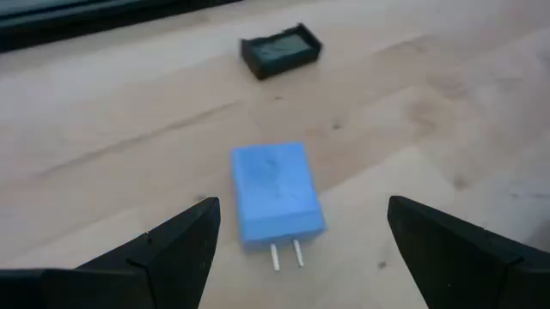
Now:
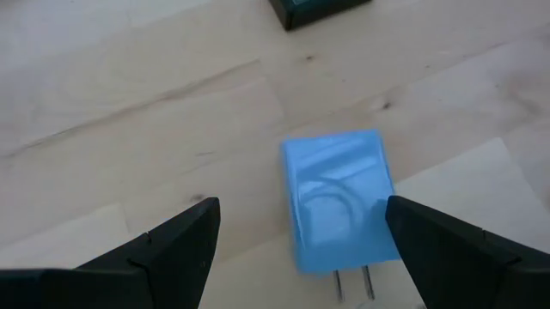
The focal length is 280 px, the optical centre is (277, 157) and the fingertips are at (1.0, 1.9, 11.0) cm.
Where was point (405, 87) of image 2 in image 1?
[346, 115]
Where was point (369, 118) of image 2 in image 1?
[323, 136]
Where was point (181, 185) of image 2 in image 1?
[182, 192]
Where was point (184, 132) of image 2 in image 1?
[184, 153]
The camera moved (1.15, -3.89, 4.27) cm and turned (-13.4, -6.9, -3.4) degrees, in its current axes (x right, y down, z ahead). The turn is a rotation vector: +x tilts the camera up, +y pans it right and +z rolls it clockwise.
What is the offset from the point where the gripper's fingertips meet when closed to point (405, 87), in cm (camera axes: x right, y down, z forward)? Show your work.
Same point in image 1: (346, 115)
Lens distortion: small
Without the rotation = (346, 115) rotated by (13.4, 6.9, 3.4) degrees = (394, 47)
Parallax in y = 47 - 87 = -40 px
Pixels from centre = 47 - 157 = -110 px
Depth = (focal length * move down - pixels from centre * move ahead) / parallax = (280 * (-3.89) - (-110) * 4.27) / (-40) = (-1089.2 - (-469.7)) / (-40) = -619.5 / (-40) = 15.5 cm
Right of the camera = (x - centre x) * depth / focal length = (405 - 277) * 15.5 / 280 = 7.1 cm
Down from the camera = (y - centre y) * depth / focal length = (87 - 157) * 15.5 / 280 = -3.9 cm
From the fingertips = (right, down, depth) - fingertips = (7.1, -3.9, 15.5) - (1.0, 1.9, 11.0) = (6.1, -5.8, 4.5) cm
Is that point where the fingertips would close? no
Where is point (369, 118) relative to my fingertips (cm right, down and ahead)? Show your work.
Same point in image 1: (323, 136)
Lens distortion: small
Without the rotation = (323, 136) rotated by (13.4, 6.9, 3.4) degrees = (365, 70)
Parallax in y = 70 - 118 = -48 px
Pixels from centre = 70 - 157 = -87 px
Depth = (focal length * move down - pixels from centre * move ahead) / parallax = (280 * (-3.89) - (-87) * 4.27) / (-48) = (-1089.2 - (-371.49)) / (-48) = -717.71 / (-48) = 15.0 cm
Right of the camera = (x - centre x) * depth / focal length = (369 - 277) * 15.0 / 280 = 4.9 cm
Down from the camera = (y - centre y) * depth / focal length = (118 - 157) * 15.0 / 280 = -2.1 cm
From the fingertips = (right, down, depth) - fingertips = (4.9, -2.1, 15.0) - (1.0, 1.9, 11.0) = (3.9, -4.0, 4.0) cm
Is that point where the fingertips would close? no
